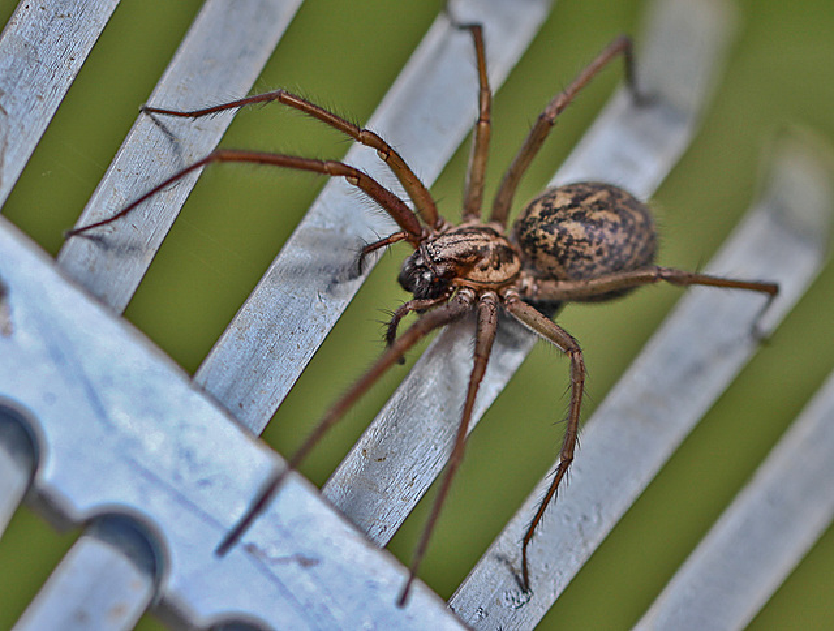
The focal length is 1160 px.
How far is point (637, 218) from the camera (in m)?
0.071
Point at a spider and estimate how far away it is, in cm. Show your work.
Pixel: (480, 260)
Opposite edges: (68, 234), (777, 286)
Size in the image = √((777 - 68)² + (286 - 234)²) = 711 px
True size ≈ 4.4 cm
Distance from the camera = focal length · true size / size in the image = 1160 · 4.4 / 711 = 7.2 cm
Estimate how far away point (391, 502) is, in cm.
6.3
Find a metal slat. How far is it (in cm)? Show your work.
Pixel: (657, 404)
Opposite edges: (485, 627), (825, 181)
Size in the image = √((825 - 485)² + (627 - 181)²) = 561 px
True size ≈ 3.4 cm
Distance from the camera = focal length · true size / size in the image = 1160 · 3.4 / 561 = 7.0 cm
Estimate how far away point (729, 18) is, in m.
0.081
